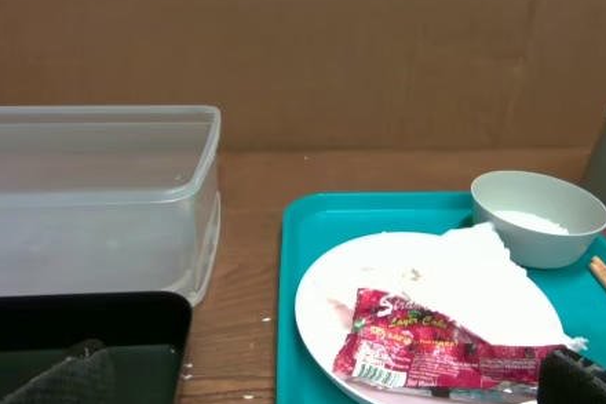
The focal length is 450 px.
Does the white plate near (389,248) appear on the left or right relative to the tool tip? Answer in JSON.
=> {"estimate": "right"}
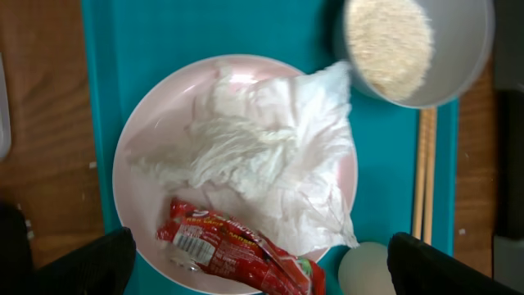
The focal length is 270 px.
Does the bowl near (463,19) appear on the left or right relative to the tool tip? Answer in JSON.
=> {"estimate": "right"}
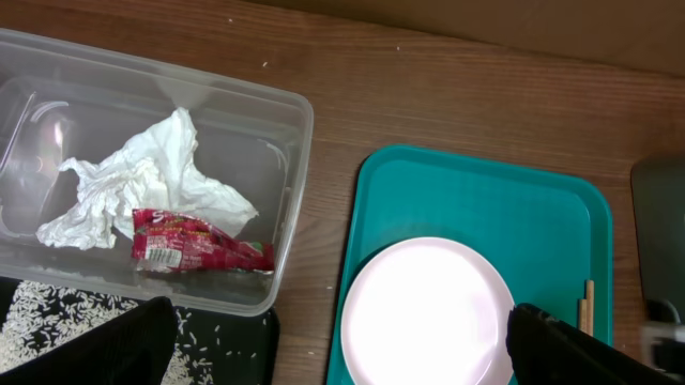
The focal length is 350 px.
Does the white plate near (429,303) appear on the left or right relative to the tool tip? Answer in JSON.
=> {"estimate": "right"}
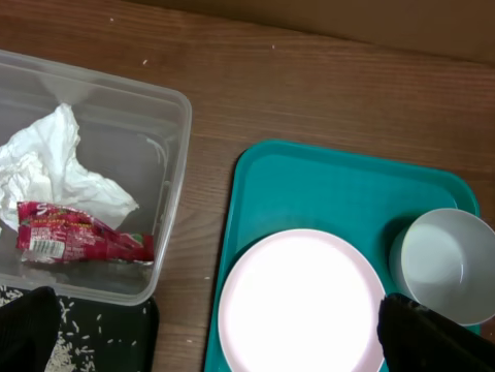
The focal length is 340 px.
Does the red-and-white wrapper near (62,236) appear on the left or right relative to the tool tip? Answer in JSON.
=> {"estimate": "left"}
